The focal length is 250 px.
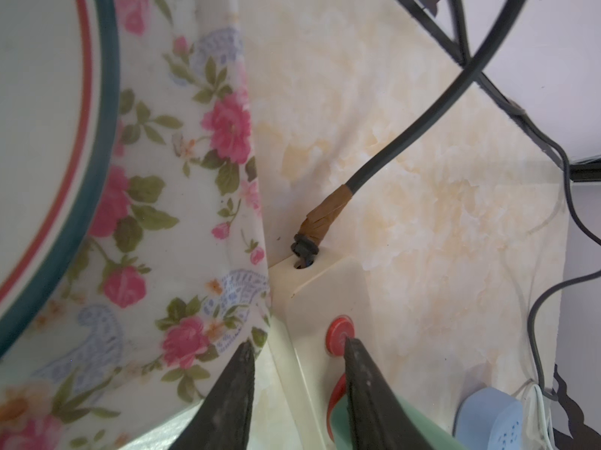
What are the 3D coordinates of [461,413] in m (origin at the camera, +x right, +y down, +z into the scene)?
(0.160, 0.176, 0.258)

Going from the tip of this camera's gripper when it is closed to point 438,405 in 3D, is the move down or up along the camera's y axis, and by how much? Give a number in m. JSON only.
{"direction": "down", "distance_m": 0.107}

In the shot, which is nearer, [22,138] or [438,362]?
[22,138]

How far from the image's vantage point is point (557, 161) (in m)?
0.42

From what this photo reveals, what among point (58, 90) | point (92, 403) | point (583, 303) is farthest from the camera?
point (583, 303)

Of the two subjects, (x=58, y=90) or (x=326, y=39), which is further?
(x=326, y=39)

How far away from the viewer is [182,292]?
3.92 inches

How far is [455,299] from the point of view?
0.24 m

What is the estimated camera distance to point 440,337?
0.23 m

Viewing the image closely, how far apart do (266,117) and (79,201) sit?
82 mm

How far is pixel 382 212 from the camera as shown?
172 mm

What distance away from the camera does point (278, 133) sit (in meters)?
0.12

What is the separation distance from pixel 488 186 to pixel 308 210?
0.24m

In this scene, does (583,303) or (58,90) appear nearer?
(58,90)

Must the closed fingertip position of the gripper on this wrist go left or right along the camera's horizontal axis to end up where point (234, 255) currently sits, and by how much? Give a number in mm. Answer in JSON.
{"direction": "left", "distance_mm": 27}

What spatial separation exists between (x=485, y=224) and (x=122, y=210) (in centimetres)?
32.0

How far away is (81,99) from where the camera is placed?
6.2cm

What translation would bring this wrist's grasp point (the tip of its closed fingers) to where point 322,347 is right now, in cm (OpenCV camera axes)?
(1.1, 0.2, 1.5)

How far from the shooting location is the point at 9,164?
6.2cm

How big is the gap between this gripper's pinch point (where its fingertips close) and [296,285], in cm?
2.6

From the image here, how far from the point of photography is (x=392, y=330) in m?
0.19

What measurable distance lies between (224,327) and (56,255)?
6.7 centimetres

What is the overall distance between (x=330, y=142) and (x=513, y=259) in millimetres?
330

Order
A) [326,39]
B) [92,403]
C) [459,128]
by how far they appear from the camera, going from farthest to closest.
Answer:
1. [459,128]
2. [326,39]
3. [92,403]

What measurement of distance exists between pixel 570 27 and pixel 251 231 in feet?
1.18

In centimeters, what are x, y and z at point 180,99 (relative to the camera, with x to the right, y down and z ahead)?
(-4.5, -4.5, 9.3)

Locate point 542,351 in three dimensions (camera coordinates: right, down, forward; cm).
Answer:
(40.6, 20.0, 43.5)
